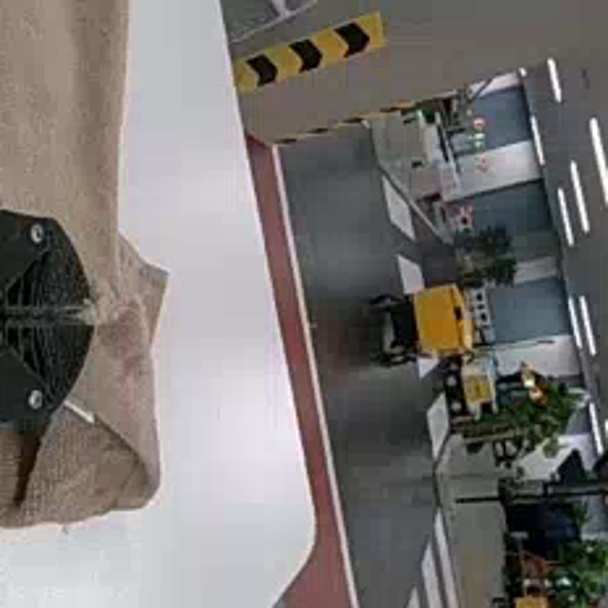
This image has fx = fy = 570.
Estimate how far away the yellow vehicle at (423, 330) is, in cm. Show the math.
Actual size ~ 53.6 cm
Edges: (419, 291), (427, 356)
Size in the image = sqrt((427 - 419)**2 + (356 - 291)**2) = 65 px
Distance from the camera = focal length * actual size / size in the image = 570 * 53.6 / 65 = 470.0 cm
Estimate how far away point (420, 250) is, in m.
8.710
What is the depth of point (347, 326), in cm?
399.5
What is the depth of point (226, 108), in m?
0.555
